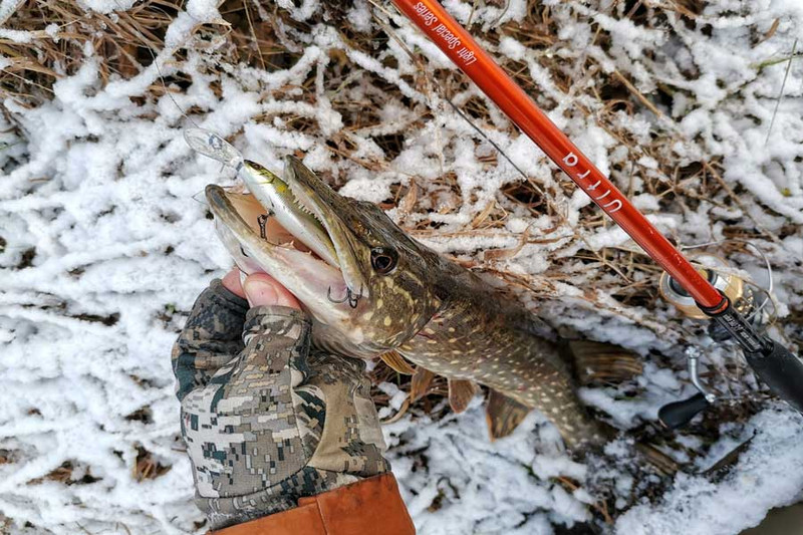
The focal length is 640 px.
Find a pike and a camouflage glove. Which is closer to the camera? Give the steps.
Pike: pixel (398, 298), depth ≈ 35.9 cm
Camouflage glove: pixel (269, 411), depth ≈ 31.6 cm
Depths: 31.6 < 35.9
Answer: camouflage glove
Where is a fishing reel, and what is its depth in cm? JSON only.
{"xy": [717, 332], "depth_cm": 42.5}
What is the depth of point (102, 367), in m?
0.52
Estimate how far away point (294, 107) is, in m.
0.45
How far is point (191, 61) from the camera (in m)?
0.44
